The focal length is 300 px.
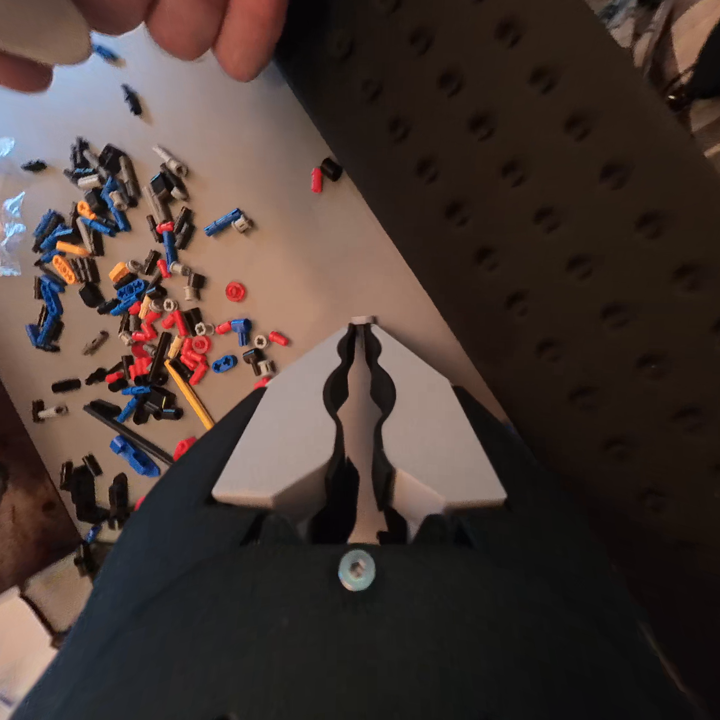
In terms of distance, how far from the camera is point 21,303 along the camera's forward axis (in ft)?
0.72

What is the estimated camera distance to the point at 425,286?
0.14 metres

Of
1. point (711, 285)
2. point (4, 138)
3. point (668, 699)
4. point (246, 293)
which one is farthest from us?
point (4, 138)

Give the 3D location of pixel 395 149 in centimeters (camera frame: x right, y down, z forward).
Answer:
(1.5, -8.7, 12.5)

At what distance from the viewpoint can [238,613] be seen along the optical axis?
0.146ft

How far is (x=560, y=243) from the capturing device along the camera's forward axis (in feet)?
0.37

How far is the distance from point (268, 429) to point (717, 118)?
19.7 cm

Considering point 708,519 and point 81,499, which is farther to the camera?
point 81,499

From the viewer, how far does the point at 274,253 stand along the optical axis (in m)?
0.16

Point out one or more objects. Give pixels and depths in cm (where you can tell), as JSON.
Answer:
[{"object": "long black rod", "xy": [124, 432], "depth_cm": 19.9}, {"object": "small light grey pin", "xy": [362, 320]}, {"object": "black sleeve", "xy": [332, 170], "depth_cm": 14.5}, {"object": "grey table", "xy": [272, 148], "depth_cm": 15.9}, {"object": "thin yellow rod", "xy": [189, 393], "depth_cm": 18.3}, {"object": "dark perforated board", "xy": [545, 233], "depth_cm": 11.3}]

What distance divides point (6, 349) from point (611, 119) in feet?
1.25

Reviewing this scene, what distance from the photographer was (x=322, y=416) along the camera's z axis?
3.31 inches

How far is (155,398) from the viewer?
0.19 m

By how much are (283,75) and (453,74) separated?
8.5 centimetres

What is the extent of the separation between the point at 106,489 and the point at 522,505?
27.0cm

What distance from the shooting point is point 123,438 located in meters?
0.20

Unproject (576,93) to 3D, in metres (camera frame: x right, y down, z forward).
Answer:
(0.076, -0.094, 0.107)

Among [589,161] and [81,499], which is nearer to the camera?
[589,161]
